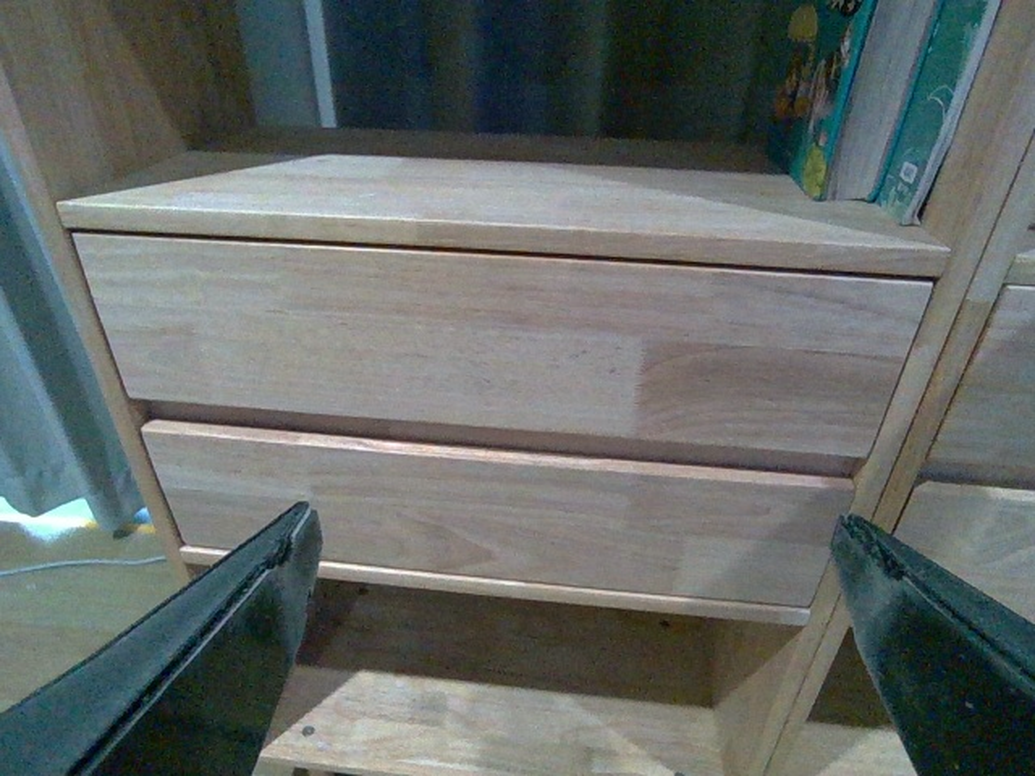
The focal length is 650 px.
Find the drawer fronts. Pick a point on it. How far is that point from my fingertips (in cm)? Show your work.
Where the fingertips would meet: pixel (573, 532), depth ≈ 10.2 cm
Drawer fronts: pixel (487, 346), depth ≈ 42.2 cm
Forward = object depth - fingertip depth = 42.2 - 10.2 = 32.0 cm
Right of the fingertips ≈ -2.8 cm
Down from the fingertips ≈ -5.4 cm
Distance = √(forward² + right² + down²) = √(32.0² + (-2.8)² + (-5.4)²) = 32.6 cm
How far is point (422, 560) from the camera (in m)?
0.540
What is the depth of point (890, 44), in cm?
39.0
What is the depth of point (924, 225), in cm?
39.1
